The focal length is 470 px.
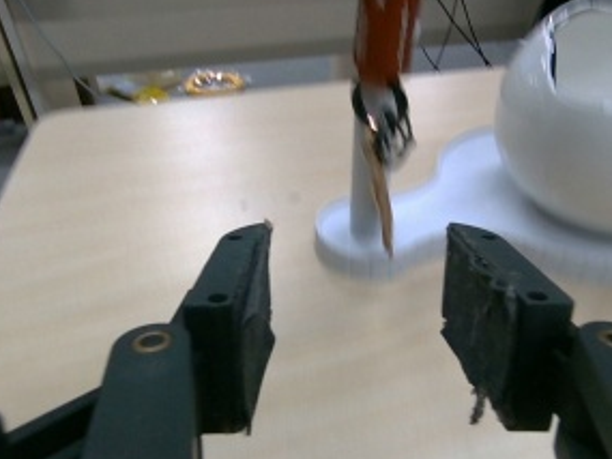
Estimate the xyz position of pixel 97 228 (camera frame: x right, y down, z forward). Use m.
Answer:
(-0.124, -0.001, 0.282)

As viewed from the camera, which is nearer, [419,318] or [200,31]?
[419,318]

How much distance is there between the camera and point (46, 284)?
243mm

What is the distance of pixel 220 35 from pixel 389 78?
1.38 m

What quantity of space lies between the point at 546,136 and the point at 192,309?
205 mm

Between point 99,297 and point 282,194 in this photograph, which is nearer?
point 99,297

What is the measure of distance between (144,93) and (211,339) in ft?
7.21

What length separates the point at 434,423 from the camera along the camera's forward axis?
18.0cm

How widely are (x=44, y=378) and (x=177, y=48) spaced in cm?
139.8

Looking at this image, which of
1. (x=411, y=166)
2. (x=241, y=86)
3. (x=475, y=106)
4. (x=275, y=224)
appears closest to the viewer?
(x=275, y=224)

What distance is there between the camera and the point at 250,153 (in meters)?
0.36

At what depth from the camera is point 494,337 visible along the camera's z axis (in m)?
0.08

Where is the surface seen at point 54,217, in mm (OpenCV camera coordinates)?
(-155, -7, 292)

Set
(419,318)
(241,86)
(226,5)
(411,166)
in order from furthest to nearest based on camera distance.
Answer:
(241,86), (226,5), (411,166), (419,318)

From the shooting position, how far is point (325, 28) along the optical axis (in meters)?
1.49

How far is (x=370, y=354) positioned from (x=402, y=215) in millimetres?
93

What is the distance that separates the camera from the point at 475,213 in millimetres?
269

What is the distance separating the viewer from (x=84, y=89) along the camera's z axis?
6.051 ft

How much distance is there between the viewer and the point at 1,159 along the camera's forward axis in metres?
1.68

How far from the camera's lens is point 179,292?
0.781ft

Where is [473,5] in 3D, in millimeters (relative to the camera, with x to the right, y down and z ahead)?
(575, -770, 1569)

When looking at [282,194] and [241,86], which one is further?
[241,86]
